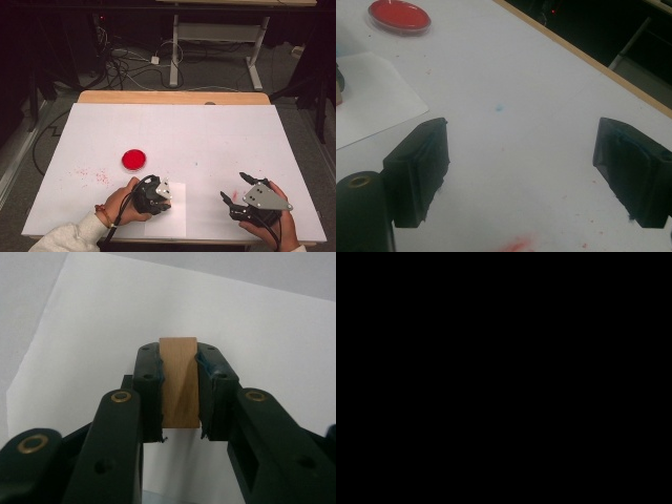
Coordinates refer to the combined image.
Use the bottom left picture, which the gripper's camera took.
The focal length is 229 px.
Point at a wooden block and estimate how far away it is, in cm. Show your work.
Location: (180, 380)
Endpoints: (178, 337), (180, 427)
Size in the image = √((180 − 178)² + (427 − 337)²) = 90 px
Physical size ≈ 4.0 cm
Distance from the camera = focal length × physical size ÷ size in the image = 229 × 4.0 ÷ 90 = 10.2 cm
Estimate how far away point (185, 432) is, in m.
0.104
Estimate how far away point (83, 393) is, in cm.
11.1
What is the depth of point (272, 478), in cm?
5.4
